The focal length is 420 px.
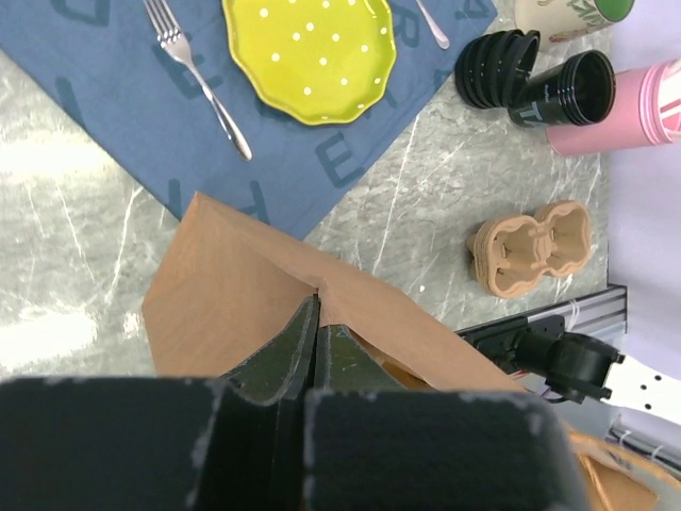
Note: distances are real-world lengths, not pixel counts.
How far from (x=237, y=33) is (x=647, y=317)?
2.706ft

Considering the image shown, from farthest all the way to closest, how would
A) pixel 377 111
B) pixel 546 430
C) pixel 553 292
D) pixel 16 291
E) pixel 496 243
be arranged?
pixel 553 292, pixel 496 243, pixel 377 111, pixel 16 291, pixel 546 430

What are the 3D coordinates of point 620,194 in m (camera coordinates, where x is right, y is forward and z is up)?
(0.519, 0.760, 0.118)

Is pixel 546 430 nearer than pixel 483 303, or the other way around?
pixel 546 430

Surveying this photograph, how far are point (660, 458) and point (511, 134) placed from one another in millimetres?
647

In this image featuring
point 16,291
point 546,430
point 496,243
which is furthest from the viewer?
point 496,243

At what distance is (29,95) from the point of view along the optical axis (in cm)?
35.0

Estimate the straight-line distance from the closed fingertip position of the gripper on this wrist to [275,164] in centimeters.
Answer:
32.9

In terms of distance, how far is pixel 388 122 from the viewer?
1.674 feet

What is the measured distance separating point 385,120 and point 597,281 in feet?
1.710

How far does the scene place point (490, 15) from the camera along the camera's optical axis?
1.853 ft

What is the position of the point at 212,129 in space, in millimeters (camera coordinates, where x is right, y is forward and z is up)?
(-126, 414, 129)

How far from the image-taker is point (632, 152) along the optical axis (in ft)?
2.404

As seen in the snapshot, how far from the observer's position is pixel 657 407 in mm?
479

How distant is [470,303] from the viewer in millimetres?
609

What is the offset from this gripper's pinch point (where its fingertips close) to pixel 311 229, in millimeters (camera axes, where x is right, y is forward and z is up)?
(-26, 327, 51)

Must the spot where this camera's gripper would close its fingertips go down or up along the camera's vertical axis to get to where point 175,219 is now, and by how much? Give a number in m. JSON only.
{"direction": "up", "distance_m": 0.056}

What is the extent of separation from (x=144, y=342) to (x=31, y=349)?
0.093 metres

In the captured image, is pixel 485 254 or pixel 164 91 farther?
pixel 485 254

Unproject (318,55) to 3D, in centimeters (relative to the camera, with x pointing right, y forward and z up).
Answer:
(-2.2, 45.4, 22.1)

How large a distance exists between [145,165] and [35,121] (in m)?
0.091

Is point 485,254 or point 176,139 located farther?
point 485,254

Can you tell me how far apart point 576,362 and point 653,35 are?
562mm

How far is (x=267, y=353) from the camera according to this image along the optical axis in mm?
93

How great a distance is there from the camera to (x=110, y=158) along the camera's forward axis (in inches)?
15.04

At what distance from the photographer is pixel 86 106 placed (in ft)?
1.194

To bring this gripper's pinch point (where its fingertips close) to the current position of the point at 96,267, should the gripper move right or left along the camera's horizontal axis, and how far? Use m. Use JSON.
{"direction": "left", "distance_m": 0.221}
